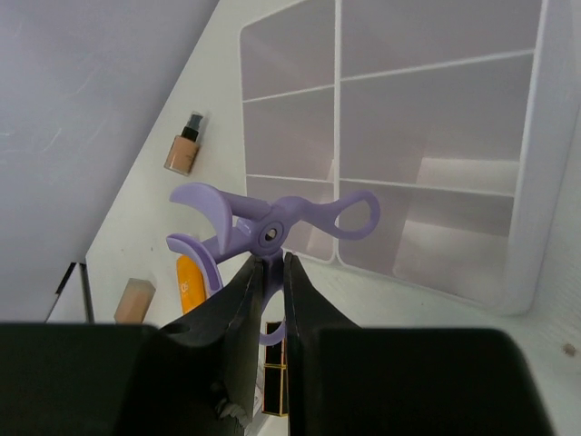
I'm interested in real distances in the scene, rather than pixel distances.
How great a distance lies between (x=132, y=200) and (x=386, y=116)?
591 mm

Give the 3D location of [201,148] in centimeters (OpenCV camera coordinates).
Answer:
(-13.5, -11.4, 54.1)

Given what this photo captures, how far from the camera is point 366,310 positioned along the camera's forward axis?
0.28 m

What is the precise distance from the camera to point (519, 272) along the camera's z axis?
16.4cm

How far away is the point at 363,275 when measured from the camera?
28.8 centimetres

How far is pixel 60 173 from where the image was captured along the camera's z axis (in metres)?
0.70

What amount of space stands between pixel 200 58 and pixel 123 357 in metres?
0.70

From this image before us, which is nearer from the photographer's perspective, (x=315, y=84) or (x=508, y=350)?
(x=508, y=350)

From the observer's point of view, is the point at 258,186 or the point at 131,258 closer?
the point at 258,186

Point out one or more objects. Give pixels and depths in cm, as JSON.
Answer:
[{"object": "purple curler", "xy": [271, 232], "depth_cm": 14.1}]

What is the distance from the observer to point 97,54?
0.63m

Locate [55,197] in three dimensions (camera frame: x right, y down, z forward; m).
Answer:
(-0.482, -0.053, 0.722)

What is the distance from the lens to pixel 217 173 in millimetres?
489

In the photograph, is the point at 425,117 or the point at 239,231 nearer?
the point at 239,231

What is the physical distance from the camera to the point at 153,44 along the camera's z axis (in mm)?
663

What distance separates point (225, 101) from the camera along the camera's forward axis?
0.53 meters

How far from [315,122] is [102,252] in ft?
2.06

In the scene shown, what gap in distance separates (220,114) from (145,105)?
0.894 ft
